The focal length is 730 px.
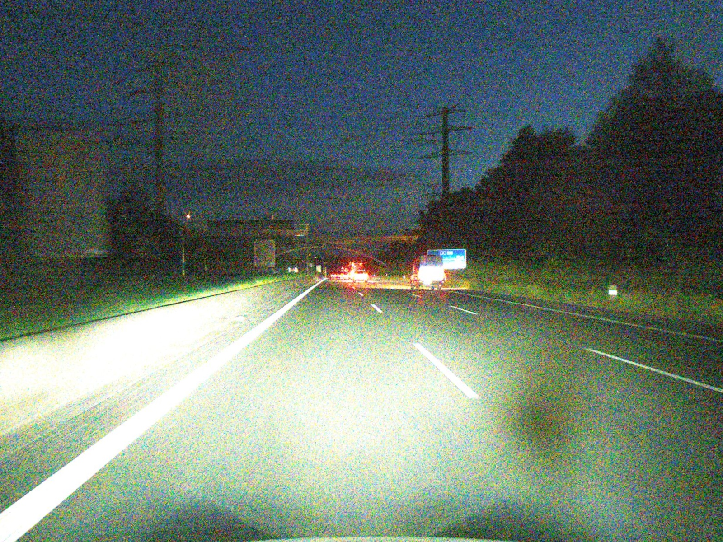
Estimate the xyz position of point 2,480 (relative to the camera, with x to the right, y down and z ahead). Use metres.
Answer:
(-2.61, 1.45, 5.27)

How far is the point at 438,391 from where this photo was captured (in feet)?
30.7

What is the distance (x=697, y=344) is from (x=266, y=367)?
9.83 m

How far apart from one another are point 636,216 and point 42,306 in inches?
1641

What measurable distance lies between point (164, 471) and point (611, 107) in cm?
5503

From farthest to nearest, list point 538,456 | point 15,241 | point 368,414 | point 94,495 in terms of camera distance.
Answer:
point 15,241 → point 368,414 → point 538,456 → point 94,495

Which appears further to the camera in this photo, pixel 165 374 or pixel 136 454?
pixel 165 374

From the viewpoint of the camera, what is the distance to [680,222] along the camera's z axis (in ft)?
121

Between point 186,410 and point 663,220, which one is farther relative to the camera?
point 663,220

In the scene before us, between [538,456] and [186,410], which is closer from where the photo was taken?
[538,456]

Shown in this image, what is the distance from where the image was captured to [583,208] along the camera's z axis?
60519mm

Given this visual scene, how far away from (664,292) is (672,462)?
89.8ft

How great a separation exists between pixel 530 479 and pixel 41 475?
3.61 metres

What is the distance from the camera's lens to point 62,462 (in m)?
5.75

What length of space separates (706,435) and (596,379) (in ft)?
11.4

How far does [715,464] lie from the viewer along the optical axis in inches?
233

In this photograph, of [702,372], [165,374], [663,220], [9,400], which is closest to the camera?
[9,400]

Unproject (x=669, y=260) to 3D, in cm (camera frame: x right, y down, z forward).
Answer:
(1540, -49, 3668)

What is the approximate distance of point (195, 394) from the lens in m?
8.91

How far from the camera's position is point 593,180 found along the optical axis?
59.4 meters

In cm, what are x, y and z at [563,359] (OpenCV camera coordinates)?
(359, 150, 1301)

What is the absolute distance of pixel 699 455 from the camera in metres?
6.21

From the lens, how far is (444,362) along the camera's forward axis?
12242mm
